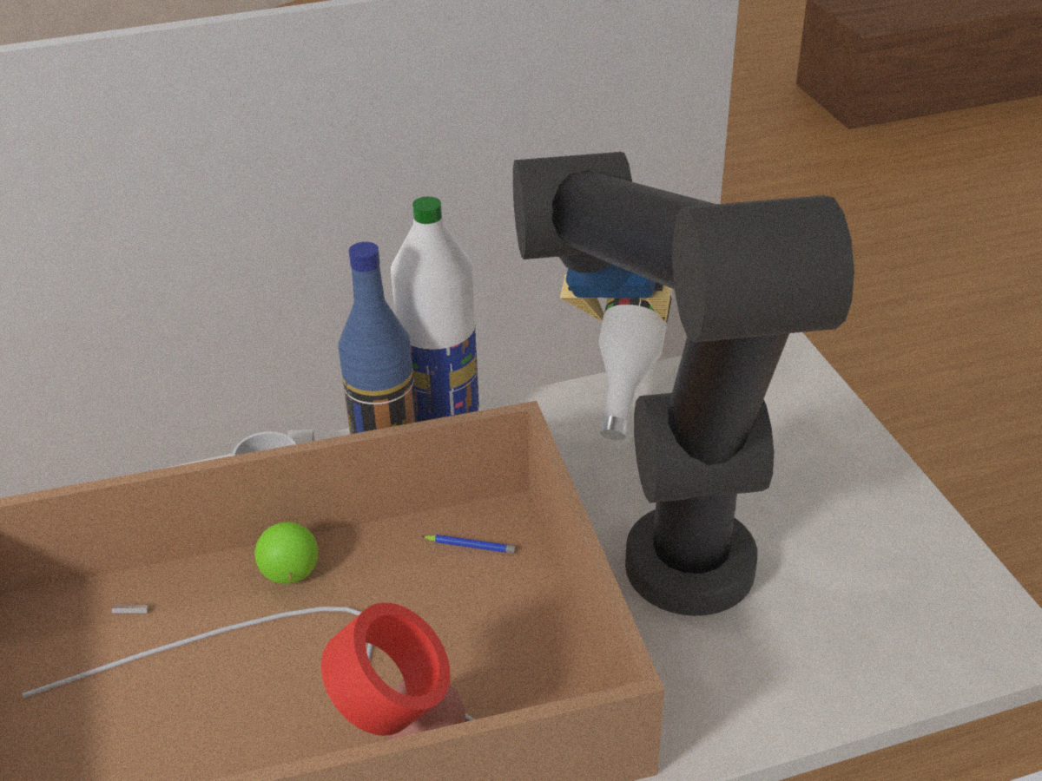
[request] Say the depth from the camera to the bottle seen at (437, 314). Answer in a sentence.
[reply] I'd say 134 cm.
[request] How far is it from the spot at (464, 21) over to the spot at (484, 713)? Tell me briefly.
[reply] Somewhere around 84 cm.
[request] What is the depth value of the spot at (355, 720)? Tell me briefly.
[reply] Estimated at 103 cm.
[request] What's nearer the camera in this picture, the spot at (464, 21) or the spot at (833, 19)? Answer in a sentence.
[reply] The spot at (464, 21) is closer.
